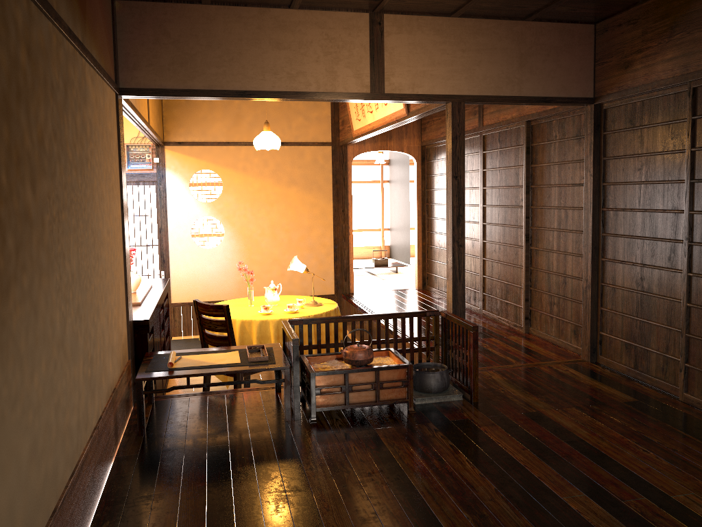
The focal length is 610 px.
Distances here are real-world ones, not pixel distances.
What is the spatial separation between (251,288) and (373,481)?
3451 millimetres

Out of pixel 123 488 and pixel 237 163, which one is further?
pixel 237 163

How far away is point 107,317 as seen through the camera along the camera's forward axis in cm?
322

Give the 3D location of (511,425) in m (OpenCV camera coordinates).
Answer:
(0.93, 1.04, 3.52)

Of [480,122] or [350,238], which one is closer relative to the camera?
[480,122]

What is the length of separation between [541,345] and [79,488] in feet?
13.2

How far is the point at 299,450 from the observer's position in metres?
3.23

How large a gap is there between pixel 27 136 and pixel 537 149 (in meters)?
4.60

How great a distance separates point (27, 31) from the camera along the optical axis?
194cm

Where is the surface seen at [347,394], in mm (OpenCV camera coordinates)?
(-23, 894, 3666)

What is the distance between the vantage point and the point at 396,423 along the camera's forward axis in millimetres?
3591

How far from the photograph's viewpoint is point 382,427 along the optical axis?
3531 mm

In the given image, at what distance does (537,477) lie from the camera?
2.87 metres

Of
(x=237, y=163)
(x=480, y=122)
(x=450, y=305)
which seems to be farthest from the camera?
(x=237, y=163)

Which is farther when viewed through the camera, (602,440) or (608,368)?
(608,368)

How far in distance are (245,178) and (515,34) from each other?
4.36 metres

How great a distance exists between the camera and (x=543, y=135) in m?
5.46

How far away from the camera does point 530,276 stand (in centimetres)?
576

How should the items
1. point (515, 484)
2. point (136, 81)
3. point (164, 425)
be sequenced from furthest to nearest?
point (136, 81)
point (164, 425)
point (515, 484)

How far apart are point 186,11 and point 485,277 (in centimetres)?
413

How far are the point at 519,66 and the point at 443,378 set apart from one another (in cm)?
233

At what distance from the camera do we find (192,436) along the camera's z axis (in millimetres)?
3440

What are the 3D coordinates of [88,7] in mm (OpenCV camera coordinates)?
(-1290, -1170, 2982)
